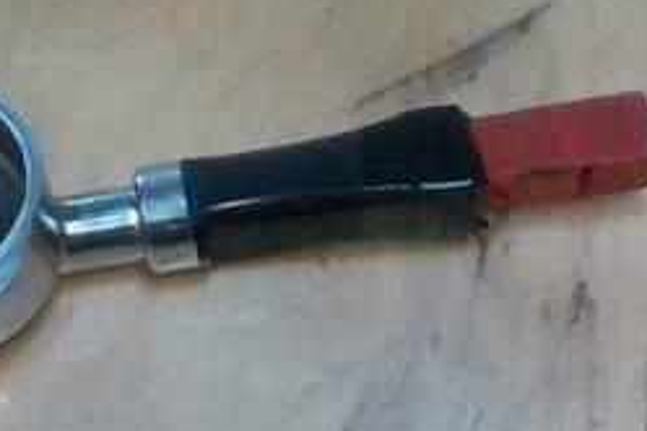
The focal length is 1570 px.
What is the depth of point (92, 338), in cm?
37.5
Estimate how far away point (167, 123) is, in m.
0.411
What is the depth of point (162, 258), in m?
0.378
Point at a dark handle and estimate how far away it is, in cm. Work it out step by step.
Pixel: (404, 175)
Opposite edges: (191, 213), (478, 166)
Apparent size = sqrt((478 - 191)^2 + (213 - 166)^2) = 291 px
Real size: about 6.9 cm
Distance from the camera = focal length * real size / apparent size = 1570 * 6.9 / 291 = 37.2 cm
